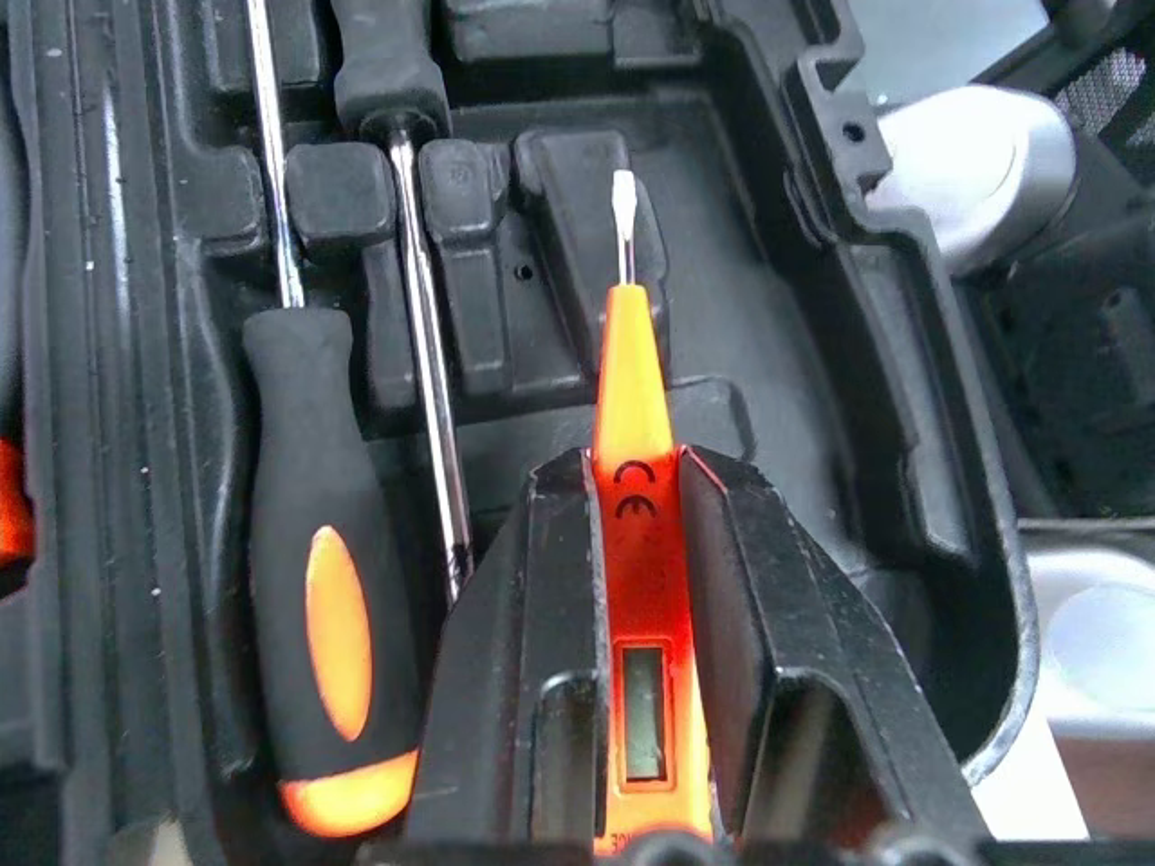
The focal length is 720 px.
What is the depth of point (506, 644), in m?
0.065
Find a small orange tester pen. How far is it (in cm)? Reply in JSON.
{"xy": [632, 435], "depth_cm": 9.8}
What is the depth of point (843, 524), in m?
0.145
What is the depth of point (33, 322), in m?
0.107
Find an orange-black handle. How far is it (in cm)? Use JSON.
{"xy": [316, 598], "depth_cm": 10.6}
